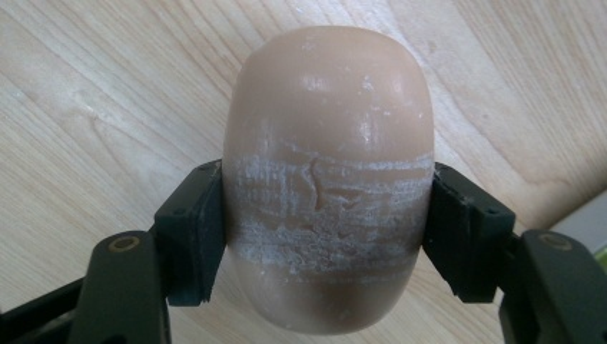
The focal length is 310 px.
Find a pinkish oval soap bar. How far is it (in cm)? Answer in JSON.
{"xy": [329, 161], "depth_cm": 6.1}
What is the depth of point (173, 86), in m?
0.118
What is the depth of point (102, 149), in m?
0.126
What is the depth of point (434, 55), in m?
0.113
